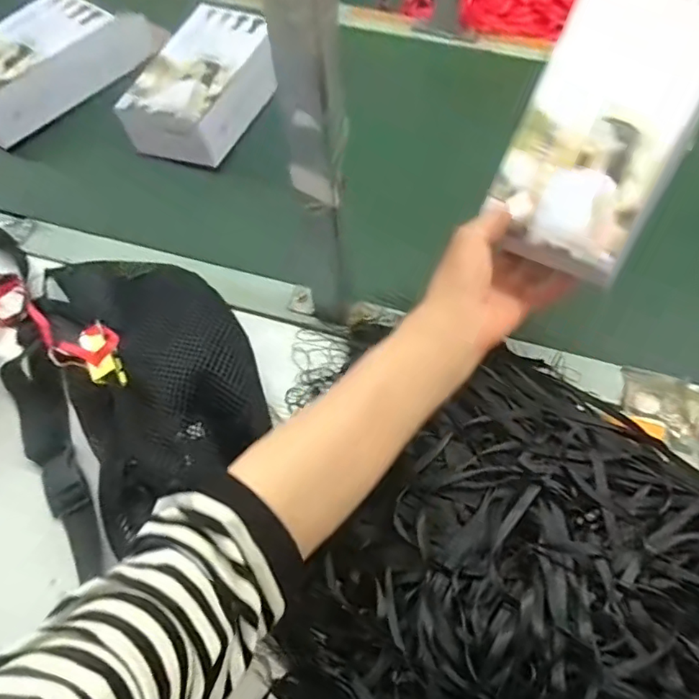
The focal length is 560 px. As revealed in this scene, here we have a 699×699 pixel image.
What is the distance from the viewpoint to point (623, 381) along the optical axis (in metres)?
0.453

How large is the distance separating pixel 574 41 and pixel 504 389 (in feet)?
0.795

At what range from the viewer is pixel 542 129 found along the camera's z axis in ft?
1.281

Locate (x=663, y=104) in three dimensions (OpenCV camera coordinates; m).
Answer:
(0.200, -0.153, 0.359)

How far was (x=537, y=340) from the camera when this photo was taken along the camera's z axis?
0.467m

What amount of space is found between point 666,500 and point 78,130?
2.438ft

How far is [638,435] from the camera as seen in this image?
0.419 meters

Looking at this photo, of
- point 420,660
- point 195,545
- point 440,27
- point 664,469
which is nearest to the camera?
point 195,545

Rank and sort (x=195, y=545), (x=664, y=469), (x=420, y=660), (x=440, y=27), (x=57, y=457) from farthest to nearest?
1. (x=440, y=27)
2. (x=57, y=457)
3. (x=664, y=469)
4. (x=420, y=660)
5. (x=195, y=545)

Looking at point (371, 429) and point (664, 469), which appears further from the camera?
point (664, 469)

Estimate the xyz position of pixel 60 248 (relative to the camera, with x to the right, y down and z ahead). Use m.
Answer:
(-0.284, -0.095, 0.583)

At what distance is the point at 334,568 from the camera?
1.214 ft

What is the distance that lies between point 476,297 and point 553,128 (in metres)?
0.133

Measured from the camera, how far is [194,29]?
2.192 ft

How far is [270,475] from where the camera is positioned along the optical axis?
329 mm

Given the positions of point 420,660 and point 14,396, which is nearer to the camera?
point 420,660

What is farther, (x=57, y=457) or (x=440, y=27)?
(x=440, y=27)

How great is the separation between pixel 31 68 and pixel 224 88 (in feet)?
0.724

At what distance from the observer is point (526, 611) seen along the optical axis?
300 mm

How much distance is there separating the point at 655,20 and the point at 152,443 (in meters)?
0.434

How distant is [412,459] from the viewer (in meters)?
0.389

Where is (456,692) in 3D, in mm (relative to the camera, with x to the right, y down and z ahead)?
(62, 201, 302)

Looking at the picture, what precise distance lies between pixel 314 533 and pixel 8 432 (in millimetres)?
287
